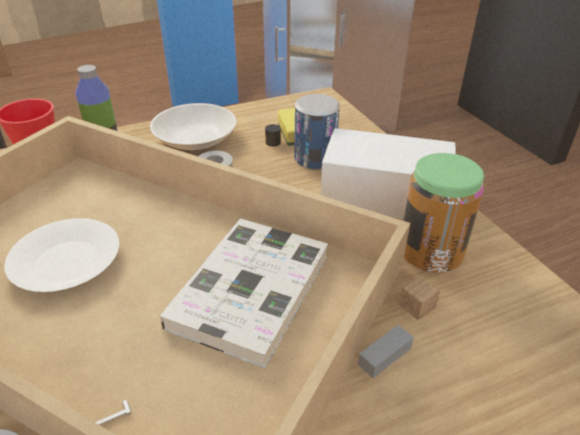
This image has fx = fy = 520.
Is the block located at (385, 351) nearer than 0.8 m to the camera or not?
yes
How far apart are the block located at (385, 351) and the bowl located at (193, 125) in real space, point to point? Round it.
Around 0.61 m.
What is the distance between the camera and the bowl located at (193, 125)? Round it.
About 1.00 m from the camera.
For this image, determine the depth of the hex key located at (117, 415). Round it.
0.52 m from the camera.
Is the surface at (532, 424) at a shallower depth than the surface at (382, 42)?
yes
Depth ordering question: the surface at (91, 102) in front of the surface at (2, 239) relative to the camera?
no
